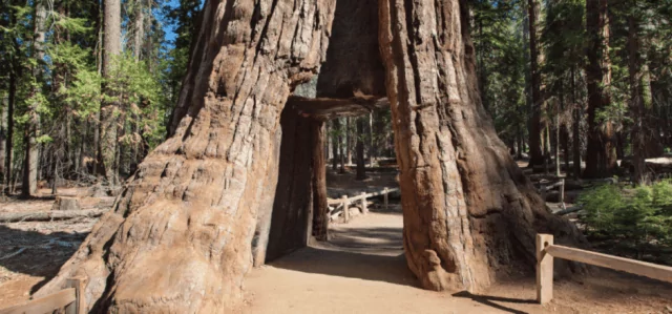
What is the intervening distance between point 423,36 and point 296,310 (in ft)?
16.7

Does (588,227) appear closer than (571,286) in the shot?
No

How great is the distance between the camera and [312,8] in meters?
6.86

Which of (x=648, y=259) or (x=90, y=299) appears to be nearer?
(x=90, y=299)

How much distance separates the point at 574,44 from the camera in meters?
13.0

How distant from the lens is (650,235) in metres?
6.64

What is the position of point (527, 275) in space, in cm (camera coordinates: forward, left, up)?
(577, -284, -176)

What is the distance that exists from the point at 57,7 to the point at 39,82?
519cm

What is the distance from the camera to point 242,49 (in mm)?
6301

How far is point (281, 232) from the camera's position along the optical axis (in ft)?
30.1

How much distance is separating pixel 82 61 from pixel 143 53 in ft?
24.0

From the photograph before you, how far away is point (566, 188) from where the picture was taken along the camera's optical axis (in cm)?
1659

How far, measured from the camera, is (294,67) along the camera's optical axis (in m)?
6.63

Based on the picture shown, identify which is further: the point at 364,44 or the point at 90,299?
the point at 364,44

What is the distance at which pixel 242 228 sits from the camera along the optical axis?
214 inches

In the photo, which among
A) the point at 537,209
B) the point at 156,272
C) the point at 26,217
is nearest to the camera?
the point at 156,272

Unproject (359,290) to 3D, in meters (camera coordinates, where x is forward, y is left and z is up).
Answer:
(6.00, -0.36, -2.06)

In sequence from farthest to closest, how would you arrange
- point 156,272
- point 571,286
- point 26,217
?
point 26,217, point 571,286, point 156,272

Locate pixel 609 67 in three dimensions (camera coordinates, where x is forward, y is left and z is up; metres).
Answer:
(14.24, -10.00, 3.26)

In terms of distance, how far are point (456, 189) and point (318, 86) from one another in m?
3.77

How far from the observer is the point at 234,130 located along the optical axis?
5.85 m

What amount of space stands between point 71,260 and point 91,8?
760 inches

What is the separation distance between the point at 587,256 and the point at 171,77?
14.3 meters
